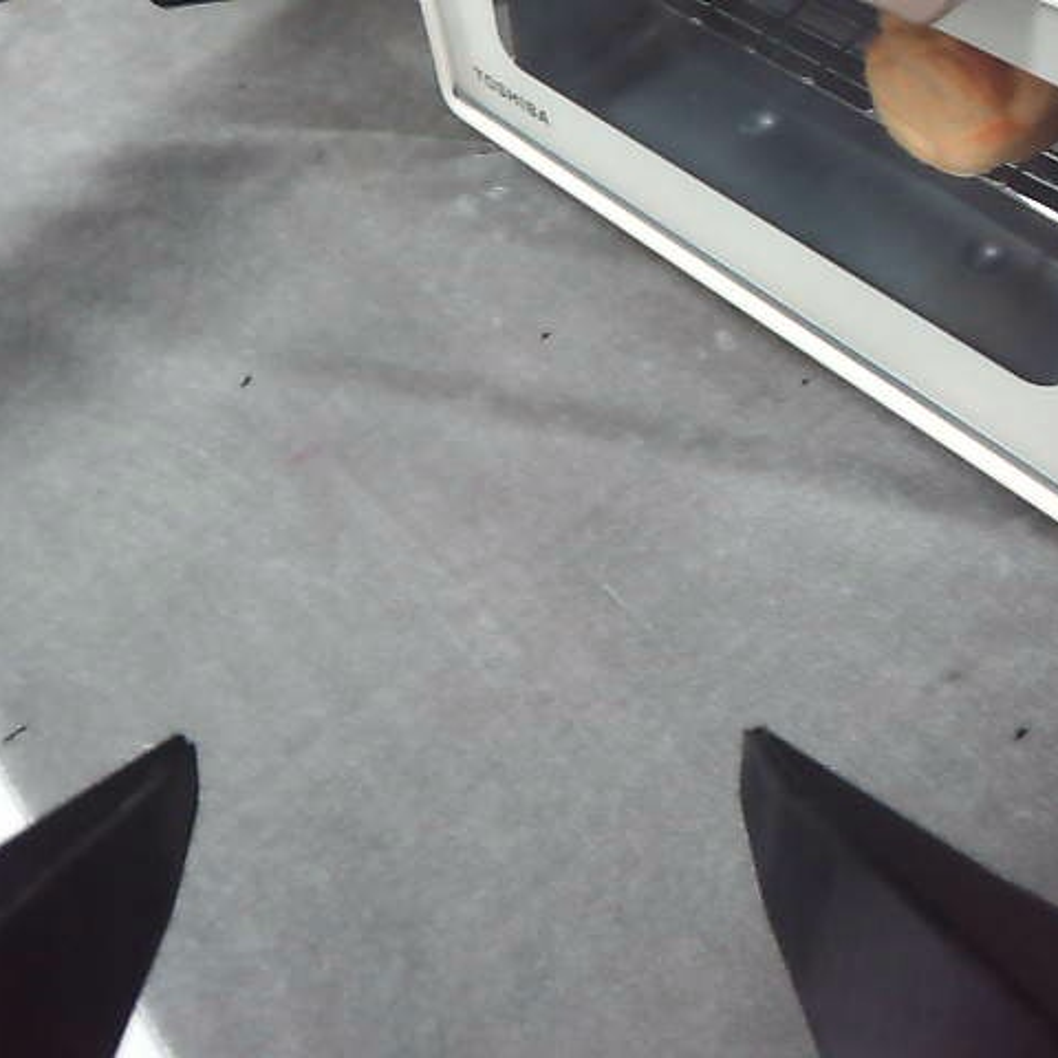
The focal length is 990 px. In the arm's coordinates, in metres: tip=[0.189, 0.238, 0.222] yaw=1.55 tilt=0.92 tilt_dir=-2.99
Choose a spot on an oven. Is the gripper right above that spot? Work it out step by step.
Oven: at (803, 289)
Where the gripper would land: (606, 965)
Offset right in the image ≈ 0.083 m
Offset up in the image ≈ 0.201 m
Image right, in the arm's axes = (cos(yaw), sin(yaw)) = (cos(1.55), sin(1.55)) = (0.021, 1.000)
Image up, in the arm's axes = (-sin(yaw), cos(yaw)) = (-1.000, 0.021)
Move = offset right * image right + offset up * image up = 0.083 * (0.021, 1.000) + 0.201 * (-1.000, 0.021) = (-0.199, 0.087) m
New position = tip + move = (0.189, 0.238) + (-0.199, 0.087) = (-0.010, 0.325) m
Distance to move = sqrt((-0.199)^2 + 0.087^2) = 0.217 m
Lined up (within 0.02 m)? 0.217 >= 0.02, so no
